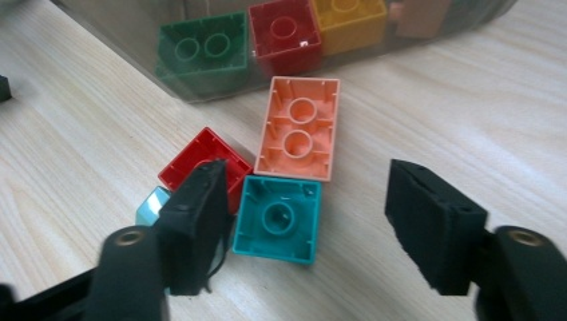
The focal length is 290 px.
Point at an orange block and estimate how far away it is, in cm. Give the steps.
Location: (300, 123)
Edges: (292, 176), (302, 78)
Apparent span = sqrt((302 - 292)**2 + (176 - 78)**2) = 99 px
Physical span ~ 4.6 cm
Distance from the camera = focal length * physical span / apparent span = 290 * 4.6 / 99 = 13.5 cm
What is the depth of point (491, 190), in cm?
12.8
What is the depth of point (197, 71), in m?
0.14
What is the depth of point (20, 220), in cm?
16.1
